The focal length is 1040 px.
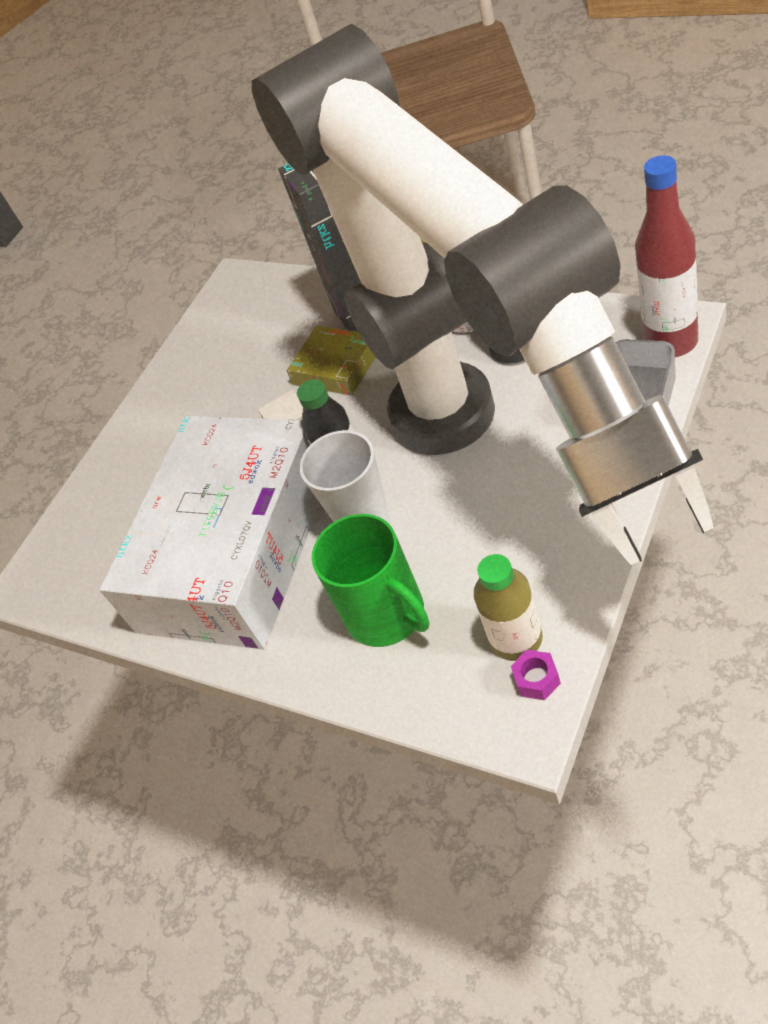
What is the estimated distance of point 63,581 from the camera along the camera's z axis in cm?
119.3

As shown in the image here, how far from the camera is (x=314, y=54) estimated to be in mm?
890

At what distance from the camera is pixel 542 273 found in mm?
748

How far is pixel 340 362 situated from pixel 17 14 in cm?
369.3

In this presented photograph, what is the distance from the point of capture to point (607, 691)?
1.792 metres

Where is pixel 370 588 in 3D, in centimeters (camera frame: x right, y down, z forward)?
(-1.2, 7.0, 95.1)

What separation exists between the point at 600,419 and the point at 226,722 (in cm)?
134.3

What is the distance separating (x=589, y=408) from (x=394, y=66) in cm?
180.3

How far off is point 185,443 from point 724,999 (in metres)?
1.078

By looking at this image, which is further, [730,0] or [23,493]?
[730,0]

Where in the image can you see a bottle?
(666, 262)

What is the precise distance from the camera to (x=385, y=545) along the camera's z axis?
102.2 cm

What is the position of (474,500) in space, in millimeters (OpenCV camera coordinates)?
(96, -12, 1110)

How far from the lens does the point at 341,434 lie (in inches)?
42.09

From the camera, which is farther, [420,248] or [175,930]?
[175,930]

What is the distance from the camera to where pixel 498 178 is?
2.746 metres

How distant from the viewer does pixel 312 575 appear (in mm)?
1105

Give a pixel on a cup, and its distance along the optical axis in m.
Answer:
(340, 468), 1.101 m
